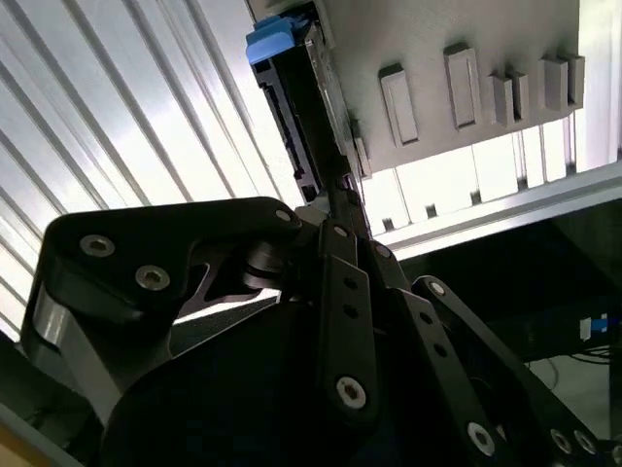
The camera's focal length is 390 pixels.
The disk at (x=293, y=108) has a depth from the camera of 14.8 cm.
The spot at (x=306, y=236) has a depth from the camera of 12.0 cm.
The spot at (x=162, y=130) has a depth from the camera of 31.3 cm.
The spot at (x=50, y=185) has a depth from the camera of 34.1 cm.
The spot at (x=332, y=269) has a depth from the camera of 9.6 cm.
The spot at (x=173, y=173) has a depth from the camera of 33.3 cm.
